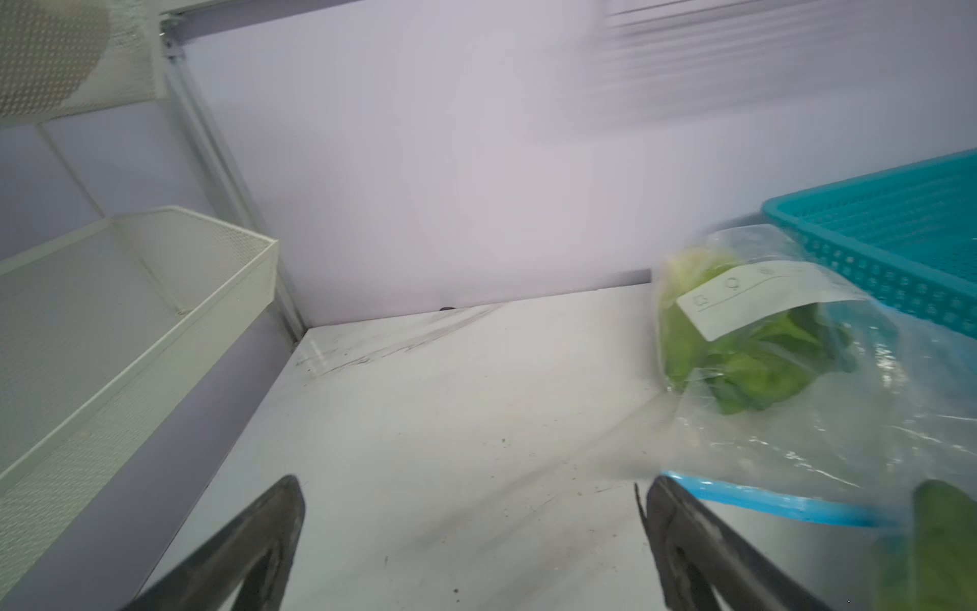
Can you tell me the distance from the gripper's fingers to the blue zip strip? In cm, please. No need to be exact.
22 cm.

